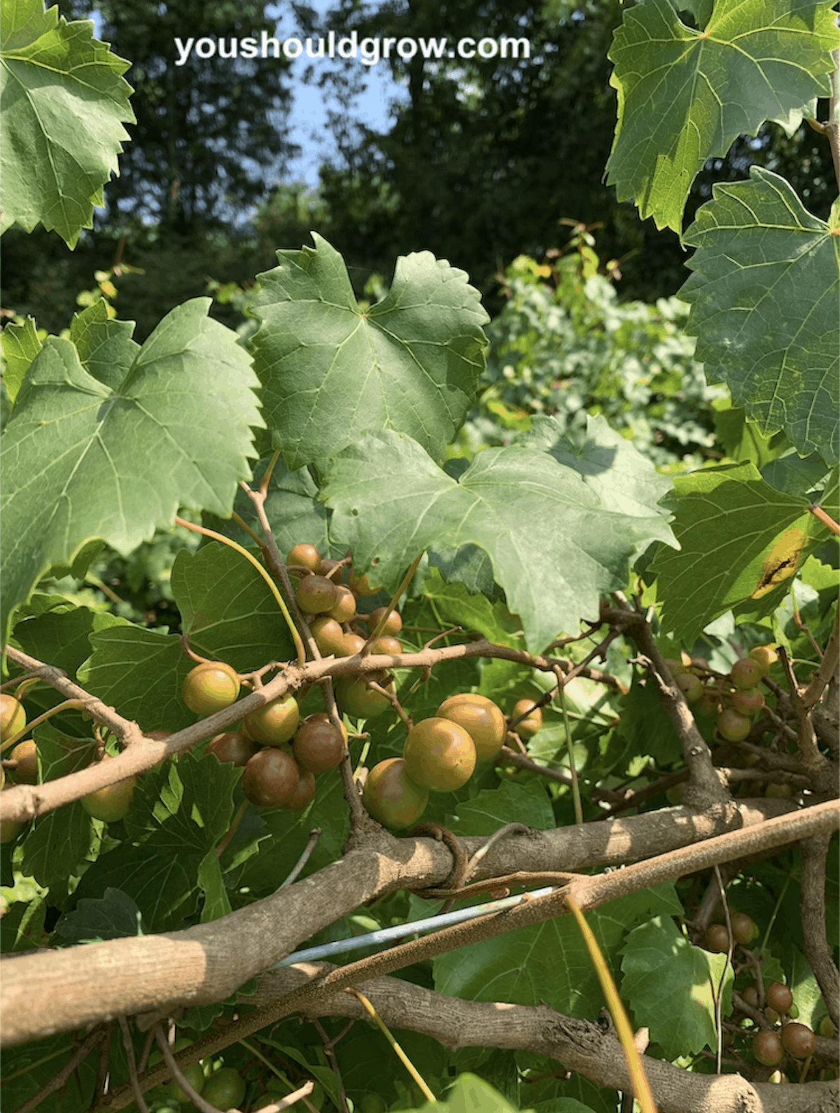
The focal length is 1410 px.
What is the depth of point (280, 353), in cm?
48.4
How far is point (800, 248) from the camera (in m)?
0.491
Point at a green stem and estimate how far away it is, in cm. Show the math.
Location: (261, 572)
Endpoints: (176, 514), (305, 661)
Size in pixels = sqrt((305 - 176)^2 + (661 - 514)^2) = 196 px
Actual size ≈ 5.8 cm
Distance = focal length * actual size / size in pixels = 1410 * 5.8 / 196 = 41.7 cm
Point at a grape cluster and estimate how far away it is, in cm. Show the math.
Location: (441, 755)
Endpoints: (368, 810), (528, 699)
Size in pixels = sqrt((528 - 368)^2 + (810 - 699)^2) = 195 px
Actual size ≈ 6.0 cm
Distance = focal length * actual size / size in pixels = 1410 * 6.0 / 195 = 43.4 cm
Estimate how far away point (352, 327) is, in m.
0.502
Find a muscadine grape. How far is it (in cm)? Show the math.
Location: (393, 795)
Endpoints: (376, 765), (410, 826)
Size in pixels = sqrt((410 - 376)^2 + (826 - 765)^2) = 70 px
Actual size ≈ 2.2 cm
Distance = focal length * actual size / size in pixels = 1410 * 2.2 / 70 = 44.3 cm
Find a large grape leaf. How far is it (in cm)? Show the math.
Location: (501, 520)
Endpoints: (327, 493), (672, 540)
Size in pixels = sqrt((672 - 327)^2 + (540 - 493)^2) = 348 px
Actual size ≈ 10.1 cm
Distance = focal length * actual size / size in pixels = 1410 * 10.1 / 348 = 40.9 cm
